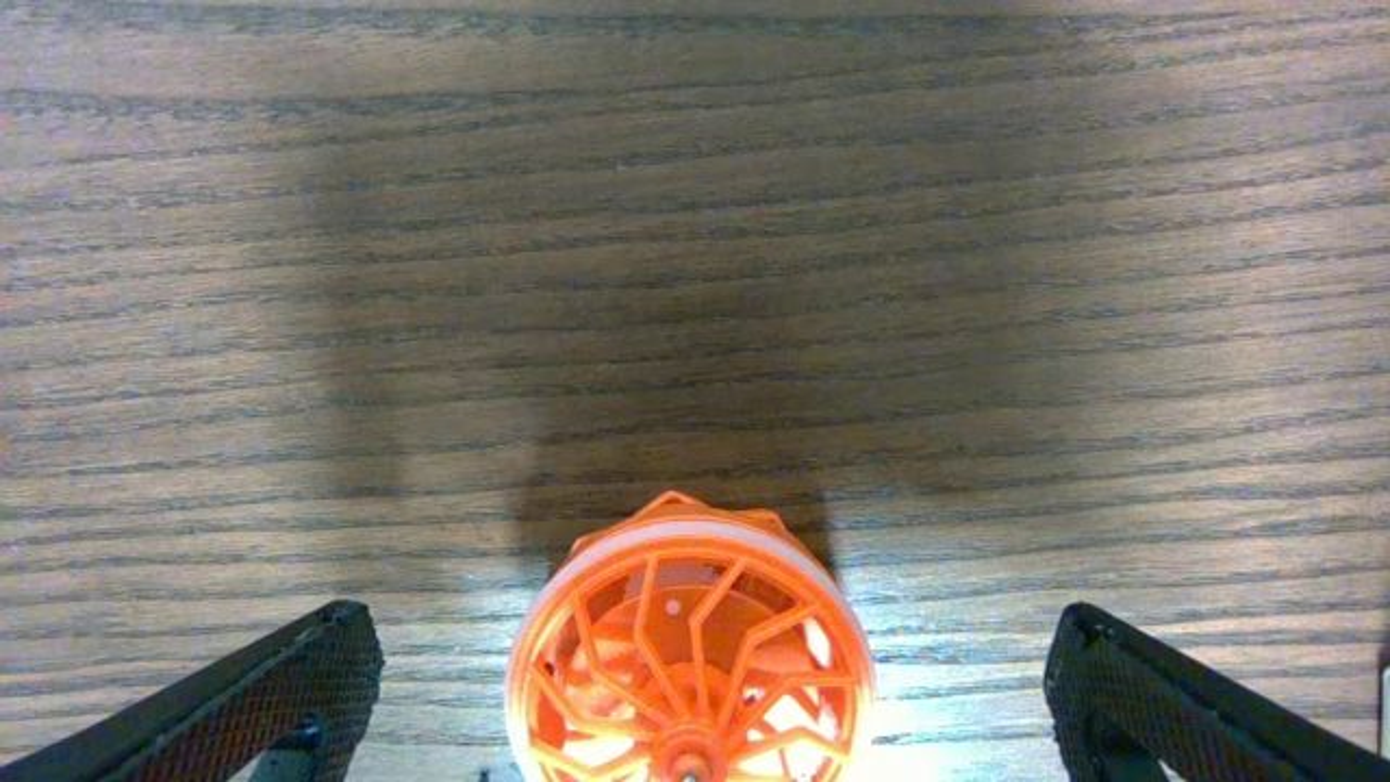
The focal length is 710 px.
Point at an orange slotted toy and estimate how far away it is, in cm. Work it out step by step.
Location: (691, 665)
Edges: (520, 636), (863, 636)
Apparent size = 863 − 520 = 343 px
True size ≈ 4.7 cm
Distance from the camera = focal length × true size ÷ apparent size = 710 × 4.7 ÷ 343 = 9.7 cm
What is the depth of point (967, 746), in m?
0.124
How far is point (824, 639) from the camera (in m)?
0.096
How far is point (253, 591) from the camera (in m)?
0.120
